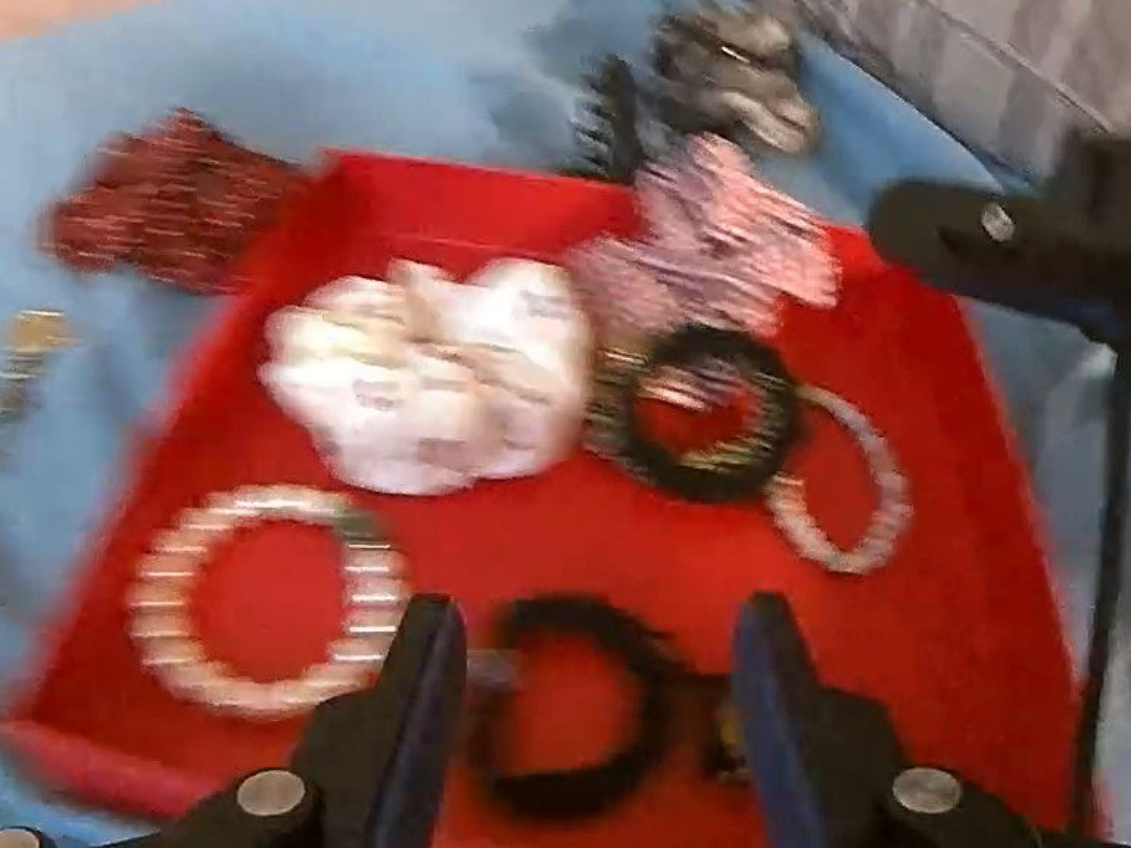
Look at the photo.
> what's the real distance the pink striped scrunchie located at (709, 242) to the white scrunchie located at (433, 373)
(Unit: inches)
4.4
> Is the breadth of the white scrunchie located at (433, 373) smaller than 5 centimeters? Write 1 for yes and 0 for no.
0
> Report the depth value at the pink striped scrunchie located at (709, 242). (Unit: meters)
0.296
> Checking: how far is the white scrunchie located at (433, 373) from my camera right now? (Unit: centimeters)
23.1
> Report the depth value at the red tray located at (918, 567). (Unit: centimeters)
25.4
